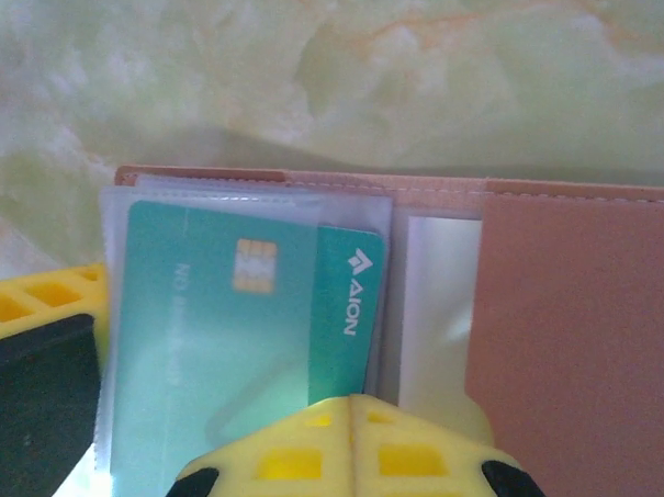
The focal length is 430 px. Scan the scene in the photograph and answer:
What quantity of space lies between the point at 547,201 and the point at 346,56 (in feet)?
0.176

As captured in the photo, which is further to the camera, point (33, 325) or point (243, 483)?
point (33, 325)

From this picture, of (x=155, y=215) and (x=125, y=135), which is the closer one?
(x=155, y=215)

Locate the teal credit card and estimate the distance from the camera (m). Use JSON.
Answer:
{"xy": [218, 359], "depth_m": 0.096}

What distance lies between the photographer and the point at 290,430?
0.075 m

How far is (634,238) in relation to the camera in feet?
0.250

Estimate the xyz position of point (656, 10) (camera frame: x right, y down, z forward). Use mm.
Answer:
(57, -41, 73)

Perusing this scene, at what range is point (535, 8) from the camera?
0.263 ft

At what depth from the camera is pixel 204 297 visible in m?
0.095

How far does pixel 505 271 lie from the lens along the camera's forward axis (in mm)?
86

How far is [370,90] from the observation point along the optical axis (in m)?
0.095

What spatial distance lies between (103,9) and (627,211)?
0.145 metres

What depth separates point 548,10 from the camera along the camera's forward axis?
7.9cm

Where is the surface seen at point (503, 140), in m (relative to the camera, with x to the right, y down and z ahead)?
(0.034, -0.021, 0.084)

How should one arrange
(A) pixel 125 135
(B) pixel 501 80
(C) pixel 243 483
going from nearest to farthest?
(C) pixel 243 483 → (B) pixel 501 80 → (A) pixel 125 135

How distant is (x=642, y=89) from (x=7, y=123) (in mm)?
182

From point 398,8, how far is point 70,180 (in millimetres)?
112

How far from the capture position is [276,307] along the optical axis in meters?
0.093
